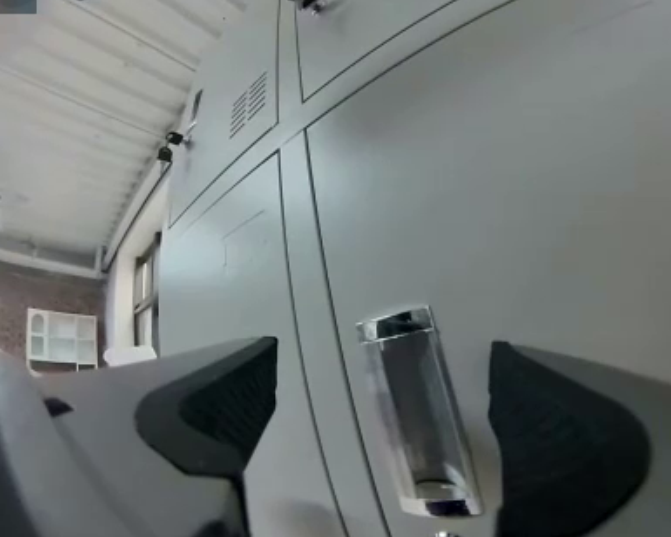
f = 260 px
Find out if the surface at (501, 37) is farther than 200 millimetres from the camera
No.

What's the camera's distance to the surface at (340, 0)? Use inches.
7.2 inches.

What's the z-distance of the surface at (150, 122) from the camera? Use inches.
67.2 inches.

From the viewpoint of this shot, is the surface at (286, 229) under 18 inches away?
Yes.

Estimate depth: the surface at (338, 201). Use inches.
6.1 inches.

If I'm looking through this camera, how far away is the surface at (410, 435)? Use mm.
107 millimetres.

